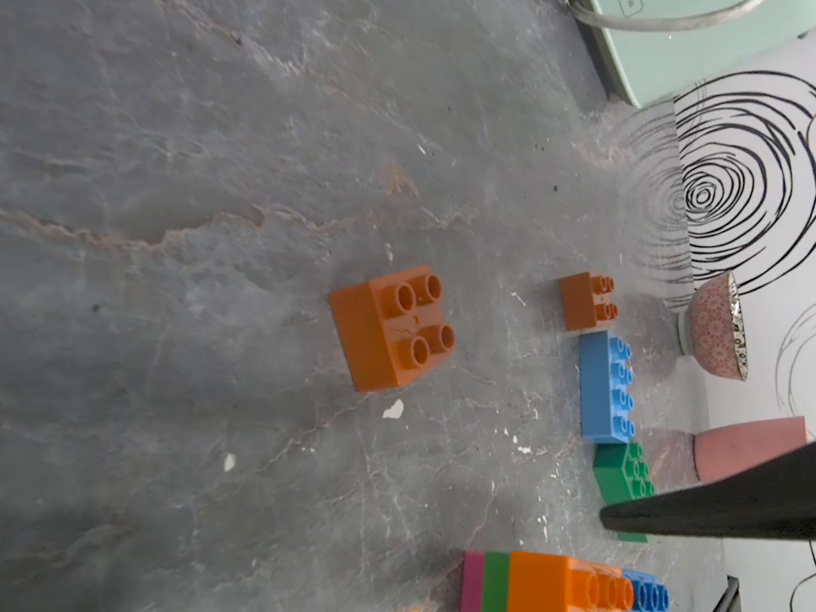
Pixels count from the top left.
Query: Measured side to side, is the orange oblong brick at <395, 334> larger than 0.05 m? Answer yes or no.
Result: no
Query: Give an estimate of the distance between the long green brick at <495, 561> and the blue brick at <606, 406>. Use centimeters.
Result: ~16.8 cm
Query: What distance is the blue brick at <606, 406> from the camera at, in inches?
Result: ~12.2 in
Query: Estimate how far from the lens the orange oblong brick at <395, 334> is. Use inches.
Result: ~6.1 in
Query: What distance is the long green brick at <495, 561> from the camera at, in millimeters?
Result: ~169 mm
